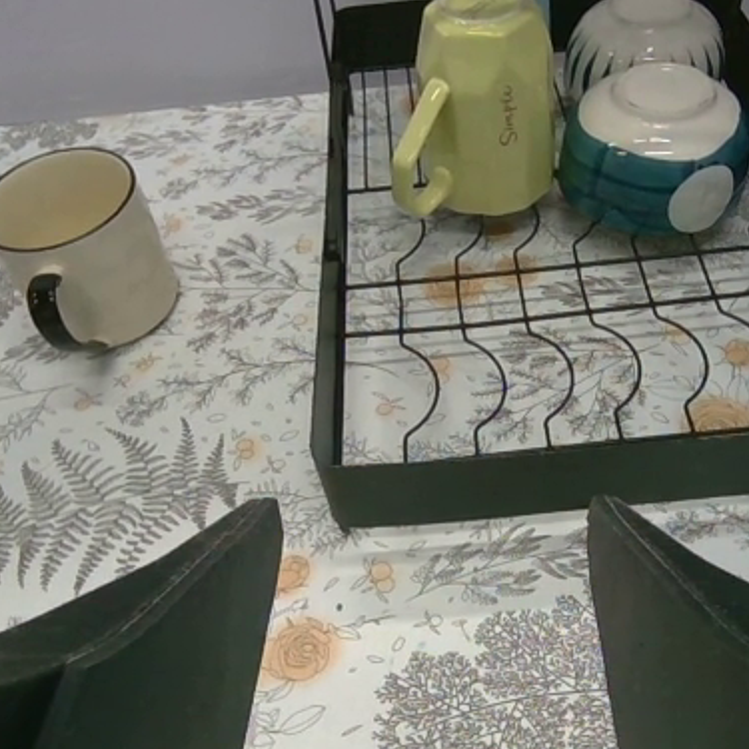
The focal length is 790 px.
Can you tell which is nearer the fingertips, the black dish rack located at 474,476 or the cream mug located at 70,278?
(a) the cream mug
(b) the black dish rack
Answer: b
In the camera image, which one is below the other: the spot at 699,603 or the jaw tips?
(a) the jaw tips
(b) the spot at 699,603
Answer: b
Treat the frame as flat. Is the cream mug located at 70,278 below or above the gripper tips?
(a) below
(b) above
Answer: b
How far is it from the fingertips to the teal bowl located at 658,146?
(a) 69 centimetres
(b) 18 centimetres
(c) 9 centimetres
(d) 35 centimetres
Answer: d
